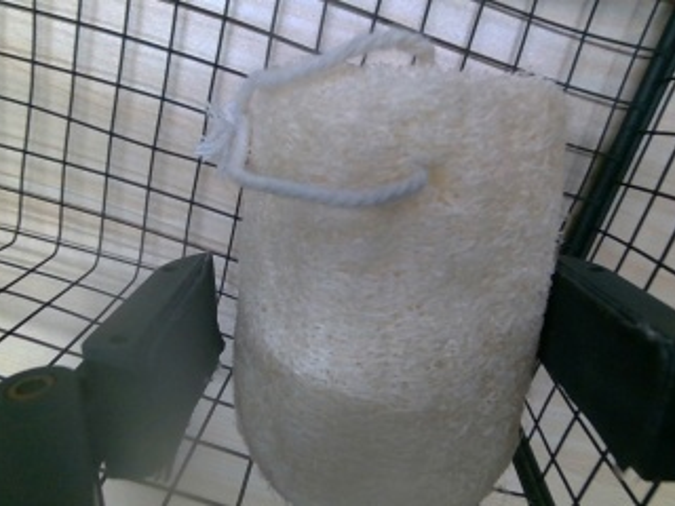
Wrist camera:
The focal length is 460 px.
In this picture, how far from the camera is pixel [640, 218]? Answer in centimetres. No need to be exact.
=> 13 centimetres or so.
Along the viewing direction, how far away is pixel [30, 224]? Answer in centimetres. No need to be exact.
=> Somewhere near 14 centimetres.
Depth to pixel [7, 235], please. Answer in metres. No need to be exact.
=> The camera is 0.15 metres from pixel [7, 235].
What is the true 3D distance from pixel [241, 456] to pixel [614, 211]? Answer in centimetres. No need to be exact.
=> ~14 centimetres
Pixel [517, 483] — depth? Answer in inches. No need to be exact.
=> 6 inches or so.
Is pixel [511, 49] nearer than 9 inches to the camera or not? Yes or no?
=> yes
